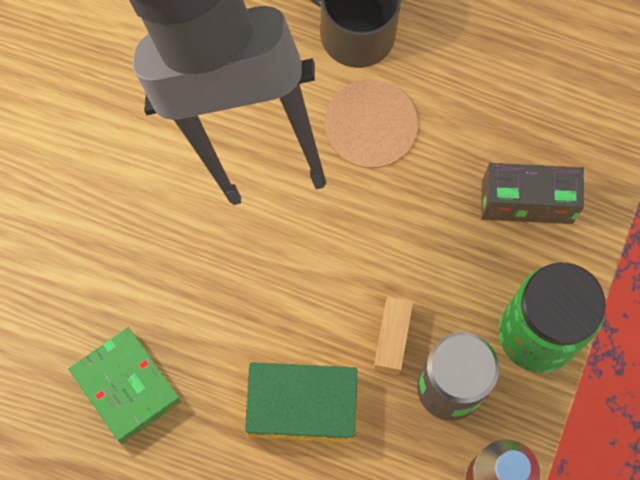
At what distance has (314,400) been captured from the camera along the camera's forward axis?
4.289 feet

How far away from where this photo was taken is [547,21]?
1460mm

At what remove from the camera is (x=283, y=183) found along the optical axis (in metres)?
1.407

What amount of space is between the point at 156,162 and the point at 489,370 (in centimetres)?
42.1

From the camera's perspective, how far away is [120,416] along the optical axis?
1.309 metres

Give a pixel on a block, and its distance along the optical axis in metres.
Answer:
[393, 335], 1.336 metres

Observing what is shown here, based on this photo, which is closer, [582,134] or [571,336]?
[571,336]

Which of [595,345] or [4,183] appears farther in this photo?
[595,345]

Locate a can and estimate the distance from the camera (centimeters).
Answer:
(457, 376), 123.1 centimeters

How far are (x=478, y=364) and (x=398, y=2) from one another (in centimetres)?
38.6

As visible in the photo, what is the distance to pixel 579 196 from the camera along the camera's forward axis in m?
1.344

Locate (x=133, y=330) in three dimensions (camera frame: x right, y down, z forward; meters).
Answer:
(-0.188, 0.091, 1.363)

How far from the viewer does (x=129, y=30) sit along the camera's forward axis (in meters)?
1.452

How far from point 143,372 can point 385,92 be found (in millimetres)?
390

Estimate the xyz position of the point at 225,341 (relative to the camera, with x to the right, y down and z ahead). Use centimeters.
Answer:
(-9.5, 10.2, 136.1)

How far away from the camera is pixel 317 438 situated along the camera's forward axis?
1.315 metres

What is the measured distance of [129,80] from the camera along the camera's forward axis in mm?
1436

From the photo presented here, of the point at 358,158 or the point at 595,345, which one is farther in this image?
the point at 595,345

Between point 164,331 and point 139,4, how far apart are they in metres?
0.581
